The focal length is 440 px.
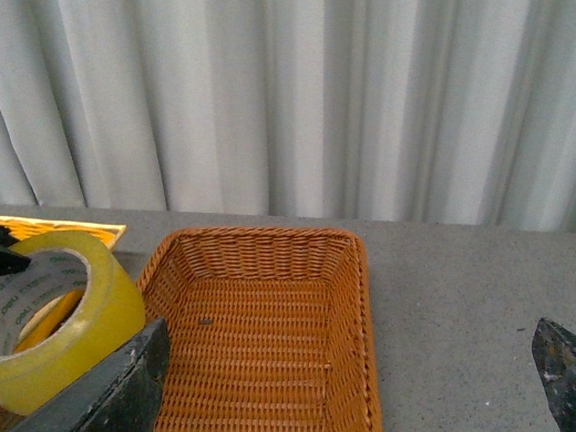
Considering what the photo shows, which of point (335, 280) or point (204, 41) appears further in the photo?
point (204, 41)

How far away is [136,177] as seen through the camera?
722 millimetres

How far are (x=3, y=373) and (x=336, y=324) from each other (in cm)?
30.4

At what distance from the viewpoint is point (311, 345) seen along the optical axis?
45.3 centimetres

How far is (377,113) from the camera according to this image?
647 millimetres

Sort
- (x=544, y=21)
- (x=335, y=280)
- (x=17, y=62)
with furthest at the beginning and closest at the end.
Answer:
(x=17, y=62) → (x=544, y=21) → (x=335, y=280)

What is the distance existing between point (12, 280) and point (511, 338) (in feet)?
1.54

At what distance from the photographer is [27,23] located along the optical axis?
0.63 metres

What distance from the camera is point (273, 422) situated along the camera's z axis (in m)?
0.37

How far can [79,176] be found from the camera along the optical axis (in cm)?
75.9

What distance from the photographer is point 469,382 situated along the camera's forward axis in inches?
16.37

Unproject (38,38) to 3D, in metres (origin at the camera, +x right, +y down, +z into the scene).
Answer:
(-0.356, -0.254, 0.648)

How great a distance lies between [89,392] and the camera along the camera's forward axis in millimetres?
74

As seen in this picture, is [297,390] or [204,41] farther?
[204,41]

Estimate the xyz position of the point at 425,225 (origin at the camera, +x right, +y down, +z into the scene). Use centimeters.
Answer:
(22.1, 1.5, 69.7)

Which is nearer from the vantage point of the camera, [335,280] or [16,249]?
[16,249]

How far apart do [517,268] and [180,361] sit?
450 mm

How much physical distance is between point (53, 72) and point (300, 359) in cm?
56.1

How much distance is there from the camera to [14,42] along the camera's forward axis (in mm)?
623

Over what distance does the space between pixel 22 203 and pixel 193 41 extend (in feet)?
1.41

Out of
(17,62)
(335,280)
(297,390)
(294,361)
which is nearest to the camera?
(297,390)

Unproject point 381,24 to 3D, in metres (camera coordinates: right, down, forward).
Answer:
(0.125, -0.255, 0.590)

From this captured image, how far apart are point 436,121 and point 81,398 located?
2.173 ft
